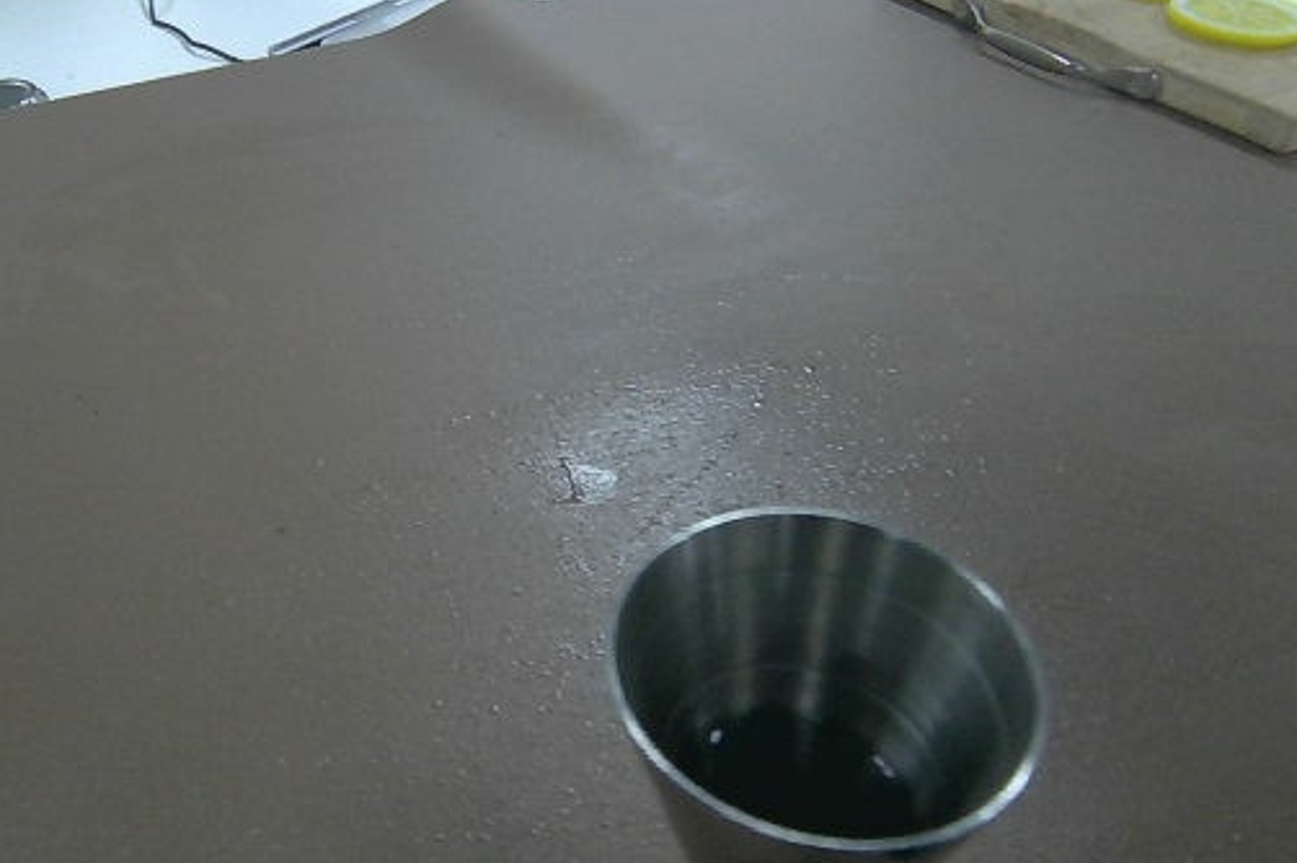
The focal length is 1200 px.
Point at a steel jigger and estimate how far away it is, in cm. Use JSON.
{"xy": [828, 701], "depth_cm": 15.7}
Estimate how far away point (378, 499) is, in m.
0.327
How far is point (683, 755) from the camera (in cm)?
15.5
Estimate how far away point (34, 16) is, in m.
0.941
